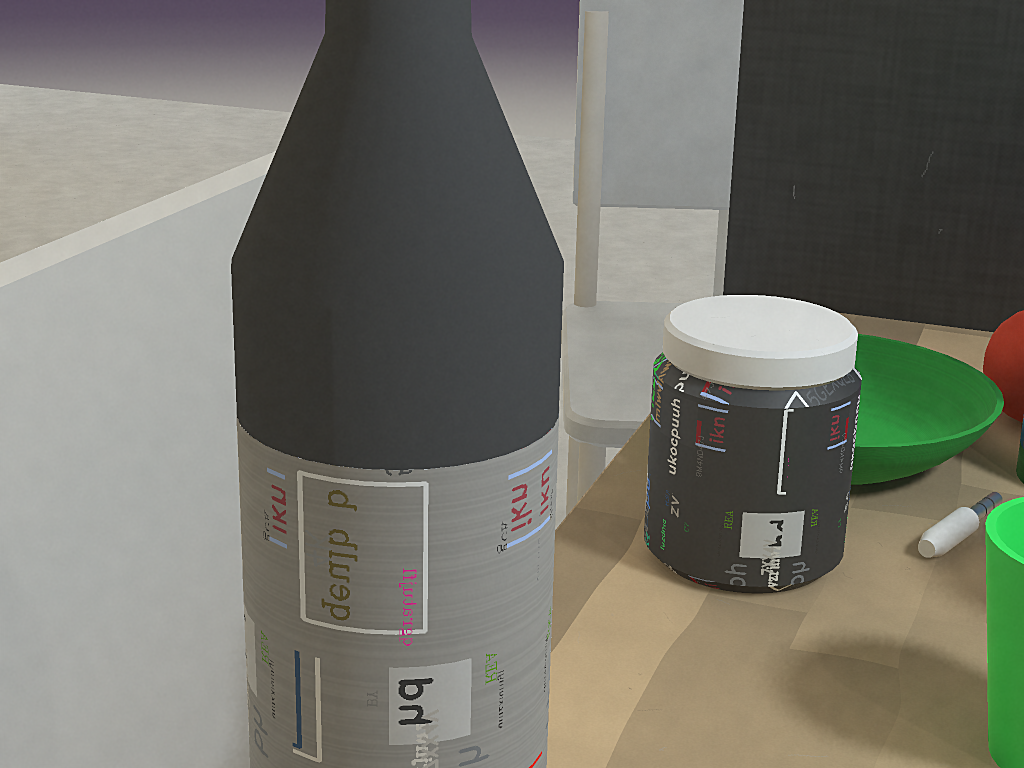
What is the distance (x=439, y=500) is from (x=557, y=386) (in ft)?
0.14

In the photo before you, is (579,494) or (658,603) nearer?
(658,603)

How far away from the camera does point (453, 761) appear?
0.38 metres

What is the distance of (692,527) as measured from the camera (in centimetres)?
61.3

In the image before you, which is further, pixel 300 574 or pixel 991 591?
pixel 991 591

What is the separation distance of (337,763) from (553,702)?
6.98 inches

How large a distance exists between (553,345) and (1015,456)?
45.3 centimetres

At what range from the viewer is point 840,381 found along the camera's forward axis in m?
0.60

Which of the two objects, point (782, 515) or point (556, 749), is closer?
point (556, 749)

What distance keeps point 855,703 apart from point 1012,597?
8.4 centimetres

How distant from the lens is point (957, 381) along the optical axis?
30.15 inches

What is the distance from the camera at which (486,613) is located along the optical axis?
36.8cm

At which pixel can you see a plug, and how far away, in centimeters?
(956,527), 65.6 centimeters

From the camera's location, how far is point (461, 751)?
1.236 ft

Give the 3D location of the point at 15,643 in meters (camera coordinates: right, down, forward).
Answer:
(-0.195, 0.102, 0.637)

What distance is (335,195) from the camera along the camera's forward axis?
0.34m

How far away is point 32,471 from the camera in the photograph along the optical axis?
63.1cm

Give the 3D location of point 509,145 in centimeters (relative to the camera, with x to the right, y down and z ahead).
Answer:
(-0.1, -5.2, 35.5)
